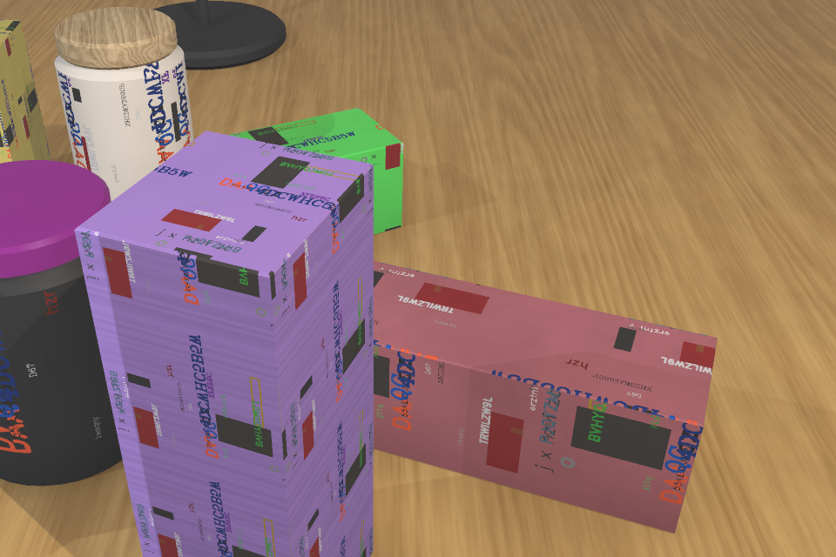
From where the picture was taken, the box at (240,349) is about 27.8 cm away.
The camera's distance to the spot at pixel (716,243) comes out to 65.8 cm.
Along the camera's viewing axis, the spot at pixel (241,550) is 33.4 cm out.
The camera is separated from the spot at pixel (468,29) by 100.8 cm.
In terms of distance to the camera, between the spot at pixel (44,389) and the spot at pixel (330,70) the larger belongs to the spot at pixel (330,70).
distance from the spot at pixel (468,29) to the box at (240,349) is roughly 79.3 cm
